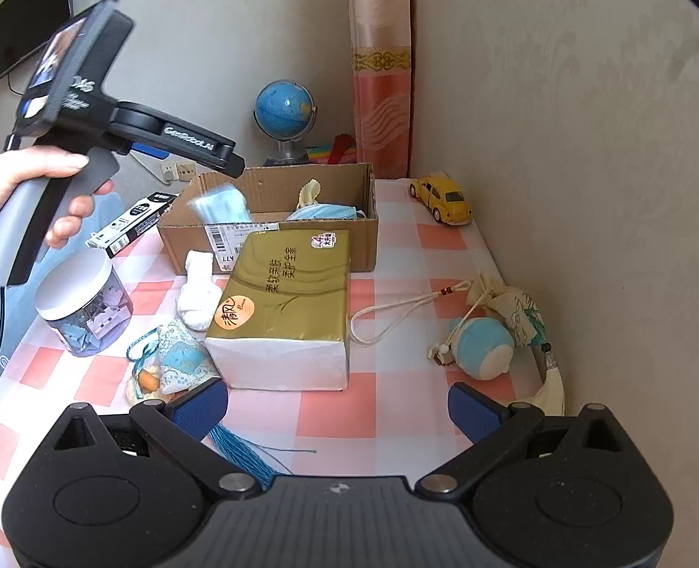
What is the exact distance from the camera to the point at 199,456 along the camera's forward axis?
0.060 meters

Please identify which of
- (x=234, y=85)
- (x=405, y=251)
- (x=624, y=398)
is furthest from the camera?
(x=234, y=85)

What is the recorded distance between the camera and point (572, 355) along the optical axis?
21.6 centimetres

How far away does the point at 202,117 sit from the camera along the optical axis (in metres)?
1.164

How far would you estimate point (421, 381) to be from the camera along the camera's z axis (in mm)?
249

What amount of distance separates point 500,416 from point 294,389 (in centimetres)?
18.1

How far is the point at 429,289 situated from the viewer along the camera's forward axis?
329mm

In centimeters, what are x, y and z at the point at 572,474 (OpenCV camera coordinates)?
(4.5, 3.7, 5.0)

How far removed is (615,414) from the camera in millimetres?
155

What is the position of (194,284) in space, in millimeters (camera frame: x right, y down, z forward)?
(-143, -1, 294)

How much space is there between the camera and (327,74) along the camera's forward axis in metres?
1.089

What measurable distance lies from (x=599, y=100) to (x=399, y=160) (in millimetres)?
776

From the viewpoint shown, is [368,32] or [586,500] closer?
[586,500]

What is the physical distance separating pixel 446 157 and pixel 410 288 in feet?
1.136

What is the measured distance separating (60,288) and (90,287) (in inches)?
1.77

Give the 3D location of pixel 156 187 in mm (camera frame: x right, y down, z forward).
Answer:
(-872, -454, 1341)

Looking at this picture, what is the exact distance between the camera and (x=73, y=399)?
0.752 ft

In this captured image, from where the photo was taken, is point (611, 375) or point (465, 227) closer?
point (611, 375)

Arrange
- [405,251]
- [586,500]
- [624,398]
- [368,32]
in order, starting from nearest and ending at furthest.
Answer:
[586,500] < [624,398] < [405,251] < [368,32]

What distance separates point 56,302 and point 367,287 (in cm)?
30.6

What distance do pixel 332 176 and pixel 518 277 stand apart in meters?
0.248

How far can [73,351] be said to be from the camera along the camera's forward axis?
26.2 cm

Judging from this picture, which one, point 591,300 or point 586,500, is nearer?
point 586,500
